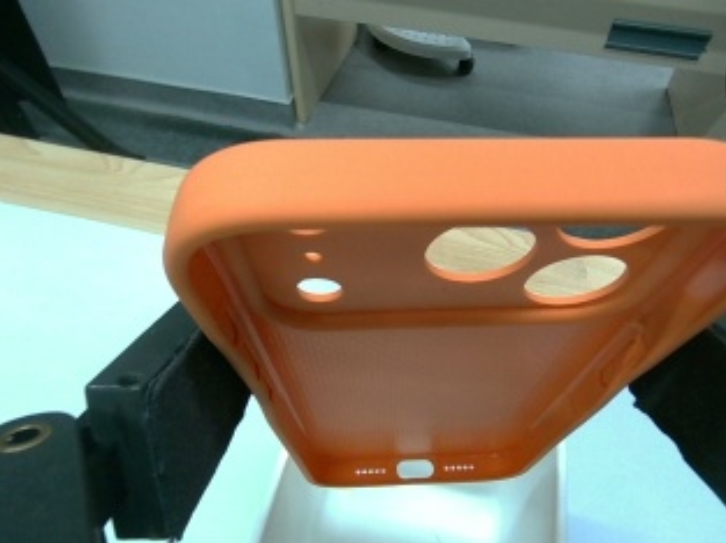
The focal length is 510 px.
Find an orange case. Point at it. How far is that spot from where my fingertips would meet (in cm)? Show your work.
Where the fingertips would meet: at (435, 307), depth ≈ 11.2 cm
Orange case: at (425, 365), depth ≈ 9.4 cm
Forward = object depth - fingertip depth = 9.4 - 11.2 = -1.8 cm
Right of the fingertips ≈ -0.3 cm
Down from the fingertips ≈ 1.0 cm
Total distance = √(forward² + right² + down²) = √((-1.8)² + (-0.3)² + 1.0²) = 2.1 cm
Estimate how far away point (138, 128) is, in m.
1.50
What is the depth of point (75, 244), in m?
0.36
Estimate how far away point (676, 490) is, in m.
0.26
